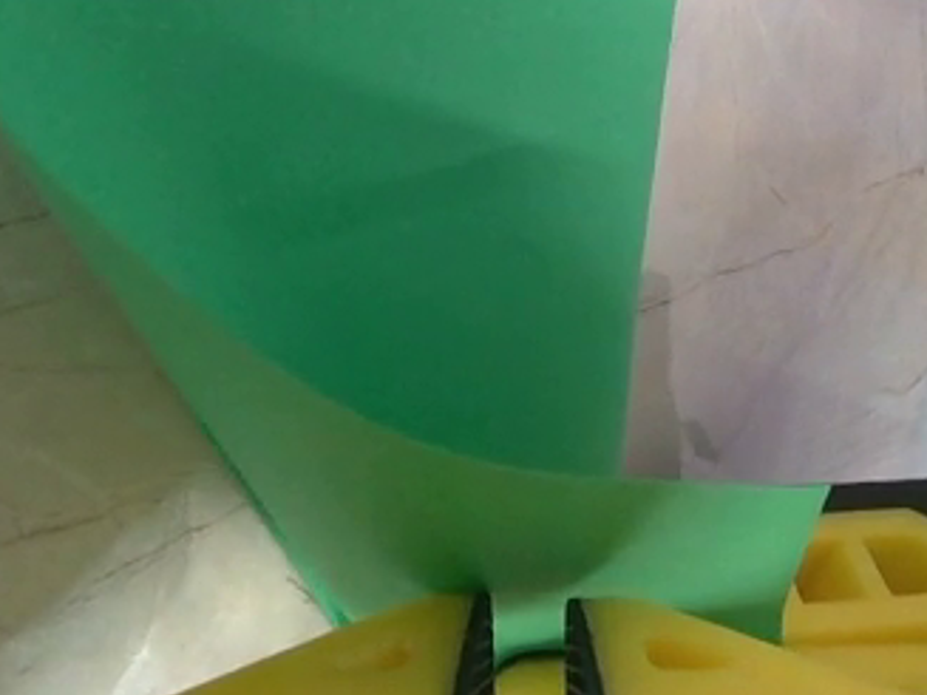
How far forward must the end effector still travel before its fingertips draw even with the bright-green paper located at (x=304, y=4) (mm)?

roughly 19 millimeters

Checking alignment with the bright-green paper located at (x=304, y=4): does the arm go left or right?

left

